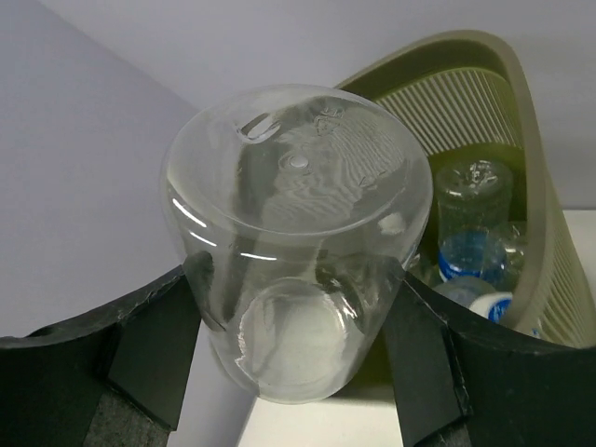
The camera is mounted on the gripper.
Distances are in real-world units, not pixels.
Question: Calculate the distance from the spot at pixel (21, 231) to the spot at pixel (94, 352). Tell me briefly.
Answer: About 508 millimetres, straight-line.

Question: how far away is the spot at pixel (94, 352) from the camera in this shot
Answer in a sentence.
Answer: I'd estimate 72 millimetres.

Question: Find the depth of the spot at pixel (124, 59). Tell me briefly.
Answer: Looks like 532 millimetres.

